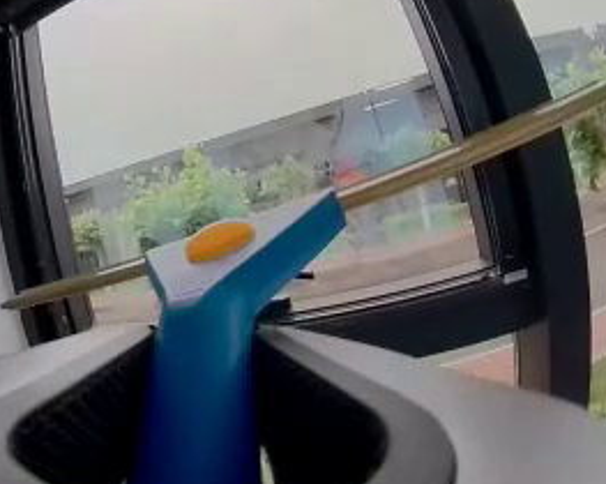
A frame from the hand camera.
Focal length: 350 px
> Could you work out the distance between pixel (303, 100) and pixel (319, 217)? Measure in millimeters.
About 499 millimeters, straight-line.
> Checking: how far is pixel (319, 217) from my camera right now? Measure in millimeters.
It's roughly 131 millimeters from the lens.
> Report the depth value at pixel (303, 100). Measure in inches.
About 22.6 inches.
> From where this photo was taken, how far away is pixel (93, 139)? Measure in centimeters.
About 61.2 centimeters from the camera.
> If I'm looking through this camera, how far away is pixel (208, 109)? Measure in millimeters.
I'd say 587 millimeters.
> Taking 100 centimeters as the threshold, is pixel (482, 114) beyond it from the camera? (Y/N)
N
